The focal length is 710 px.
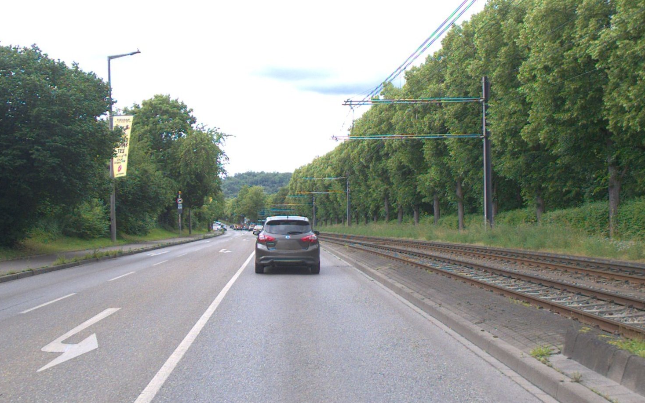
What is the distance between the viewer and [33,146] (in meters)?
25.7

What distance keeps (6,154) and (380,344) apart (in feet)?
68.8

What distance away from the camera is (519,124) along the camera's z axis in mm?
36608

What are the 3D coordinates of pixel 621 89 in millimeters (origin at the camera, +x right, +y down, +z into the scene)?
(10245, -3661, 24566)

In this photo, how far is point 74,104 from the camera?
26.5 metres

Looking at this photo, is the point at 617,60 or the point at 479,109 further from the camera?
the point at 479,109

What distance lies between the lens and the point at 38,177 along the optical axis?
26.2 meters

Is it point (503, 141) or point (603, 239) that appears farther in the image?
point (503, 141)

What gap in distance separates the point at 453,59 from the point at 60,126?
27.9 m

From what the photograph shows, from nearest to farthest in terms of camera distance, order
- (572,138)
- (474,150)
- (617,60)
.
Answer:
1. (617,60)
2. (572,138)
3. (474,150)

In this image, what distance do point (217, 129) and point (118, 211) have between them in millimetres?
32311

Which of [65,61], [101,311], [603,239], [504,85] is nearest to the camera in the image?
[101,311]

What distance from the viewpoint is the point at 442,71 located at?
5434cm

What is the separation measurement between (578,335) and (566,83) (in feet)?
82.5

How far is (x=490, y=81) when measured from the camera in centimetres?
3796

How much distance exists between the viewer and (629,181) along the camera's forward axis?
31685mm

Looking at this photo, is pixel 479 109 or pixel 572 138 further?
pixel 479 109

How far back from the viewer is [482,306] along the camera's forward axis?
10162 mm

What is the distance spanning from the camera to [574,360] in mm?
6702

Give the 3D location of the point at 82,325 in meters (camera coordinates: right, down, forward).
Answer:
(-3.30, 1.62, 9.67)

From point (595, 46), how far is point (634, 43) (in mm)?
1206

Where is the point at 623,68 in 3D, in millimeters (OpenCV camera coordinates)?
(9998, -4228, 23879)

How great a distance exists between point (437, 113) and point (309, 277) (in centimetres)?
3536
